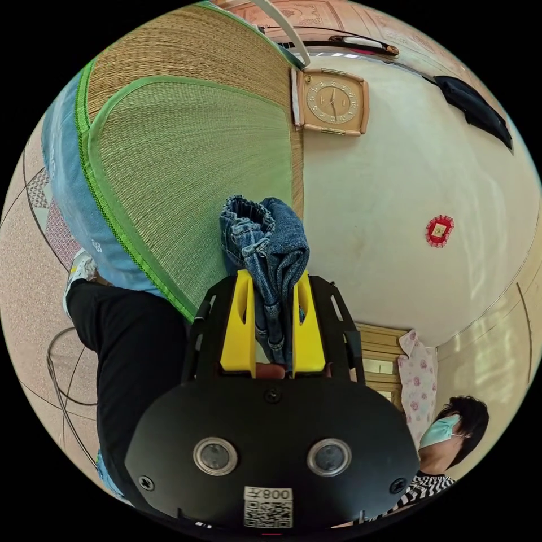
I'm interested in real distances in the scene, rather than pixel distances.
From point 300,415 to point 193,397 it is 0.04 meters.
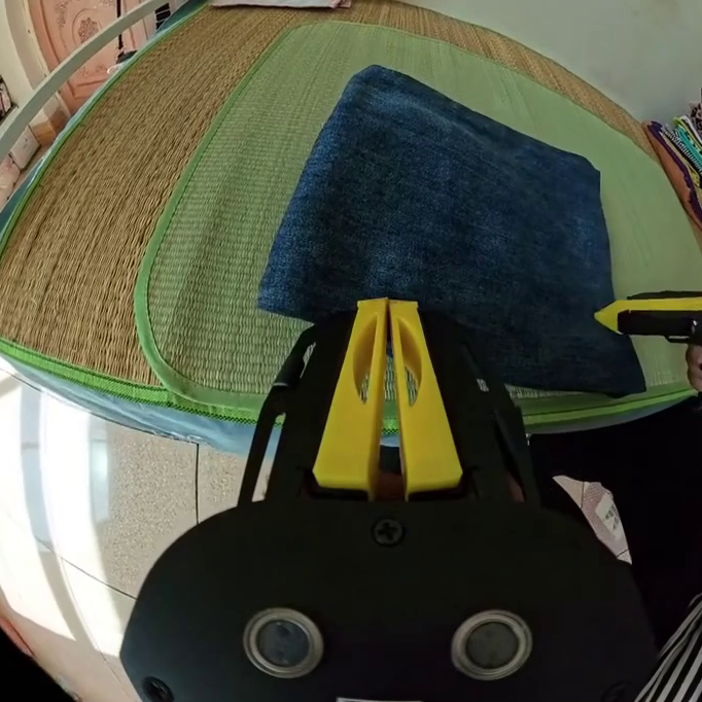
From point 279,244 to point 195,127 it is 0.36 meters.
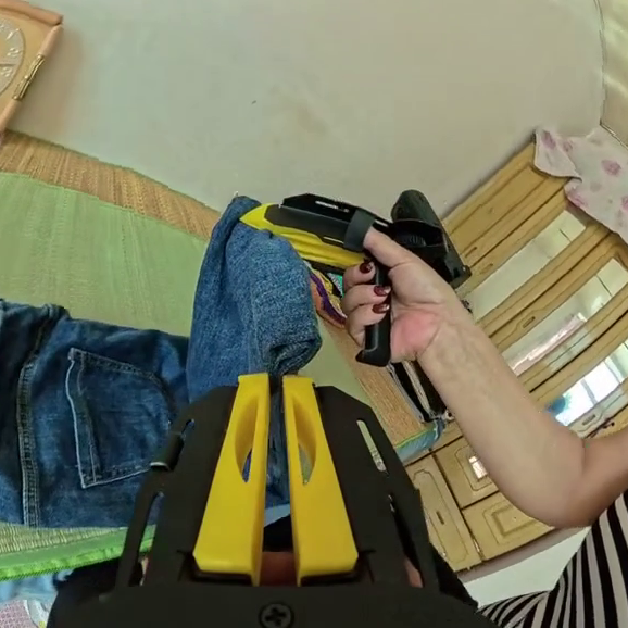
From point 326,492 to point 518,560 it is 2.62 meters.
